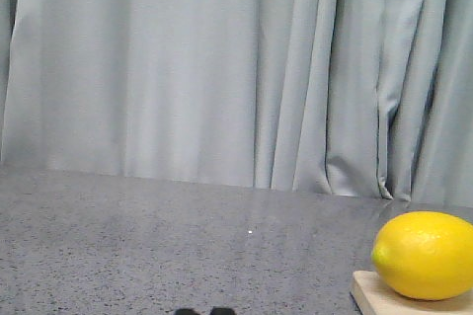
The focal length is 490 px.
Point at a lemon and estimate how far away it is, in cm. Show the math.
Position in the image: (430, 254)
Edges: (430, 211), (430, 299)
Span in pixels = 299 - 211 = 88 px
Actual span ≈ 6.4 cm
Distance = focal length * actual span / span in pixels = 490 * 6.4 / 88 = 35.6 cm
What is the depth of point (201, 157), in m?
0.71
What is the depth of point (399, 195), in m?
0.72
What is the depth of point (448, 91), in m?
0.67
